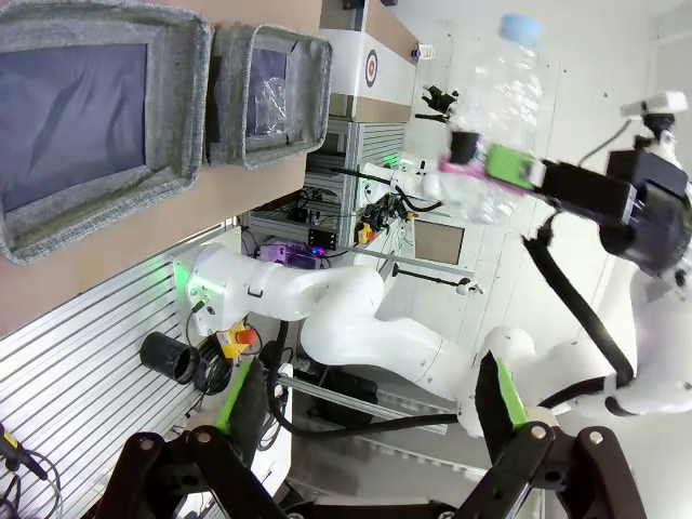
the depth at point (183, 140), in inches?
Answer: 18
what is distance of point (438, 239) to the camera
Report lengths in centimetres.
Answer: 263
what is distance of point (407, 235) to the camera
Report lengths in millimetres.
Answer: 2786
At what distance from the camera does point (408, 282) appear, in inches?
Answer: 149
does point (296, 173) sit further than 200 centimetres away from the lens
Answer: no
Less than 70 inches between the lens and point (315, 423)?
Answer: no
